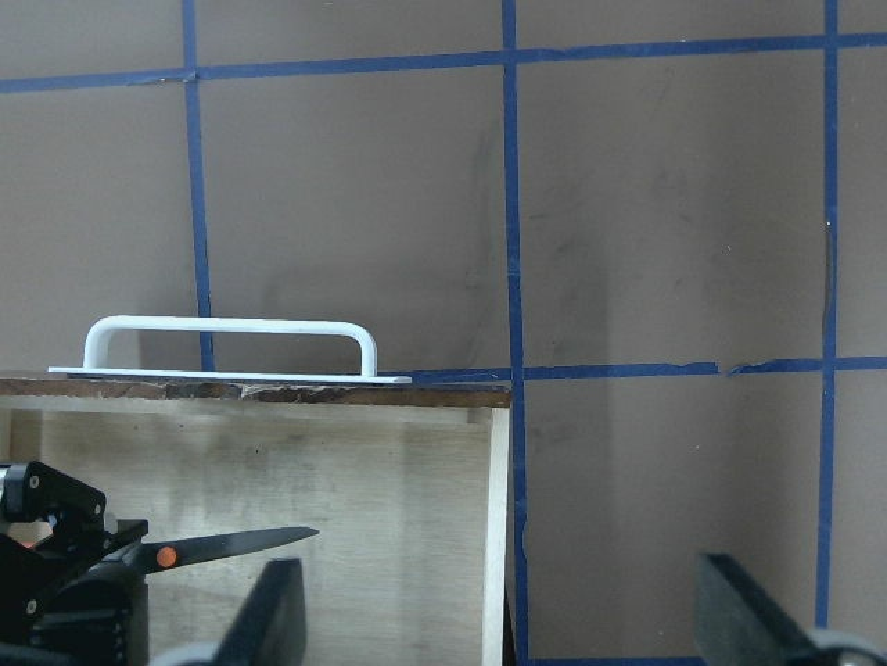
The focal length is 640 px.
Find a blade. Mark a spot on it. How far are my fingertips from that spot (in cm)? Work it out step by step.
Where the fingertips would meet: at (494, 570), depth ≈ 16.0 cm
Blade: at (161, 555), depth ≈ 32.3 cm
Ahead = object depth - fingertip depth = 32.3 - 16.0 = 16.3 cm
Right of the fingertips ≈ -15.7 cm
Down from the fingertips ≈ 5.4 cm
Straight-line distance = √(ahead² + right² + down²) = √(16.3² + (-15.7)² + 5.4²) = 23.3 cm
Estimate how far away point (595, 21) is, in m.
0.47
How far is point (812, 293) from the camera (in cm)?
48.5
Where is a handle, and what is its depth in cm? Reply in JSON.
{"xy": [106, 326], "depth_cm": 35.1}
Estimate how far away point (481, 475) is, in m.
0.38
